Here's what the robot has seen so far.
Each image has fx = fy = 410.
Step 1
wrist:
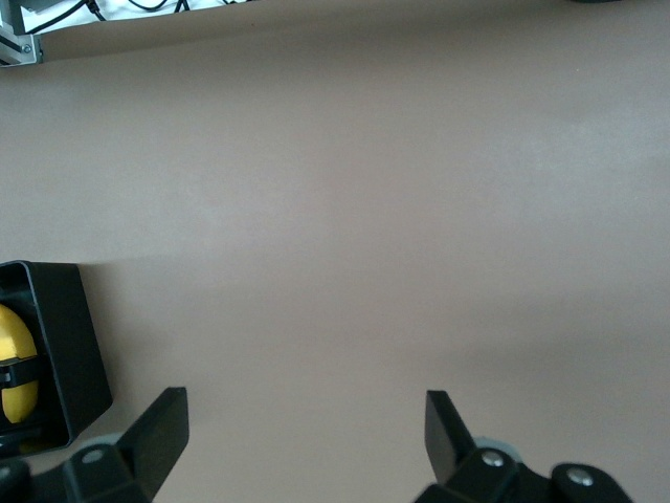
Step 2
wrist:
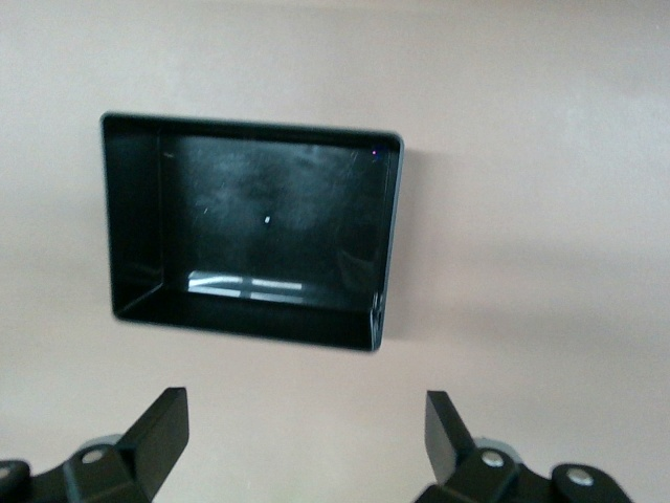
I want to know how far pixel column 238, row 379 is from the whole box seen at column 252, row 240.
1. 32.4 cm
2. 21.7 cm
2. 21.7 cm
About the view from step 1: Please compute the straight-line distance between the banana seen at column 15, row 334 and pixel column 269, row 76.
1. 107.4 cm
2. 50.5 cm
2. 50.5 cm
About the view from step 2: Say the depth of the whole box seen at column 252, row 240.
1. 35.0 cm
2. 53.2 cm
2. 53.2 cm
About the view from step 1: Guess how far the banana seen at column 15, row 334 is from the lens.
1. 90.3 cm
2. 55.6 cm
2. 55.6 cm
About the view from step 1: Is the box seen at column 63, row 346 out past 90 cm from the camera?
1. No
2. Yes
1. No
